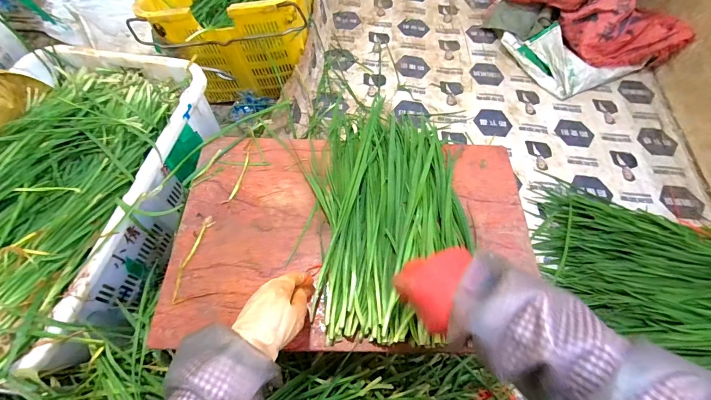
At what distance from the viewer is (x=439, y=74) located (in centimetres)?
134.7

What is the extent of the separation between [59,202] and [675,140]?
188.7cm

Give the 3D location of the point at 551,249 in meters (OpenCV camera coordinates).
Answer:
(0.562, 0.142, 0.972)

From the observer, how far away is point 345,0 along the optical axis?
155.6 cm

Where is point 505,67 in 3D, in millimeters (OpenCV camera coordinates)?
(626, -554, 1409)

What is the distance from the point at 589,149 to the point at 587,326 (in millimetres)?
1167

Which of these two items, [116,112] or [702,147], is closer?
[116,112]

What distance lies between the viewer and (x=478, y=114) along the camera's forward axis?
124.1 centimetres

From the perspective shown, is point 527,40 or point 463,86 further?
point 527,40

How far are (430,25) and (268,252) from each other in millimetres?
1392

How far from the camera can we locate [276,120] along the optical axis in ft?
3.322

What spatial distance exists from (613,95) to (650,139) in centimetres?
23.5

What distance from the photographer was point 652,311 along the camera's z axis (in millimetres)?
805

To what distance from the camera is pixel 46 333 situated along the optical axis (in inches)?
19.94

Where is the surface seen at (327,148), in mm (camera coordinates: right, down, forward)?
(-55, -100, 660)

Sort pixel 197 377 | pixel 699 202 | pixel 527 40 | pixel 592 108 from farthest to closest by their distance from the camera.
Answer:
pixel 527 40
pixel 592 108
pixel 699 202
pixel 197 377

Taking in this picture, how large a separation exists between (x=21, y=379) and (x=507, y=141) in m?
1.301

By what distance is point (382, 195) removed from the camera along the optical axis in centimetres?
58.4

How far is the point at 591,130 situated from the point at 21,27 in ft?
7.698

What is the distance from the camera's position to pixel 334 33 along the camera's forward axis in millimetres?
1420

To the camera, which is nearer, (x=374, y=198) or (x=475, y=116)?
(x=374, y=198)

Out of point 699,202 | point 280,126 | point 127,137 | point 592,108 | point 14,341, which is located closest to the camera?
point 14,341

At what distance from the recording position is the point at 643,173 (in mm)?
1181
